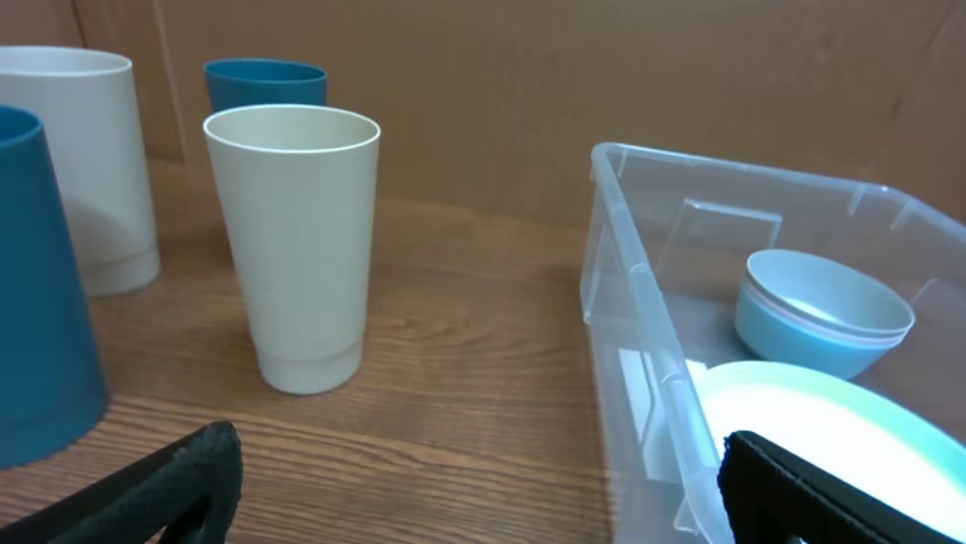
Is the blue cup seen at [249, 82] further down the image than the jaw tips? no
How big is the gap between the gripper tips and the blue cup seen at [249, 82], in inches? 13.4 in
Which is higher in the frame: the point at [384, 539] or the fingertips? the fingertips
